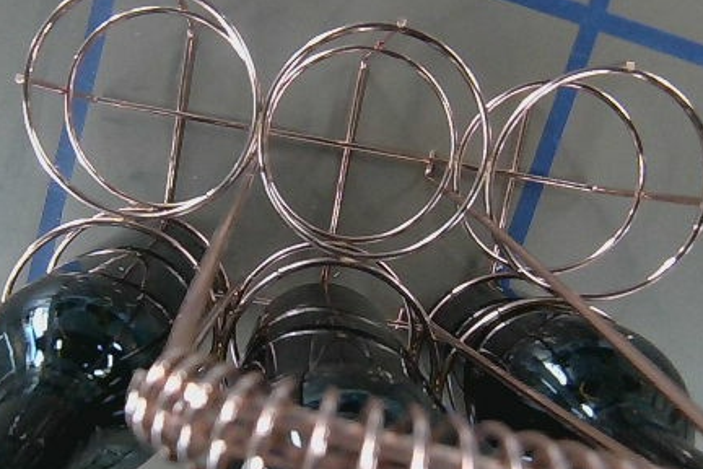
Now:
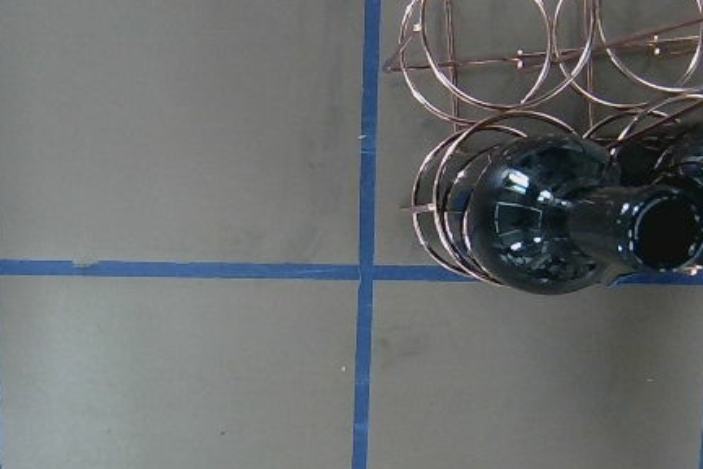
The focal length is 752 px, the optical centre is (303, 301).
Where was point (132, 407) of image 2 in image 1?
out of view
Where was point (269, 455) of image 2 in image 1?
out of view
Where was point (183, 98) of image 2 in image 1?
out of view
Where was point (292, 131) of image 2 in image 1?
out of view
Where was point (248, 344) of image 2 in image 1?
out of view
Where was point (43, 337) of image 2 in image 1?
out of view
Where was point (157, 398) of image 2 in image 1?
out of view
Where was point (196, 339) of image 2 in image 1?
out of view
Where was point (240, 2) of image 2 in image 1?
out of view
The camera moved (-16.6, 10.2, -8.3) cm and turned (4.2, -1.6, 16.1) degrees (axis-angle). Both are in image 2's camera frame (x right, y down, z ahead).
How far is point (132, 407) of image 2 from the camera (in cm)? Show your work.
In image 1: out of view, so can't triangulate
Depth ≈ 49.8 cm
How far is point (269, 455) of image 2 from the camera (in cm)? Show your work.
In image 1: out of view, so can't triangulate
Depth ≈ 50.5 cm
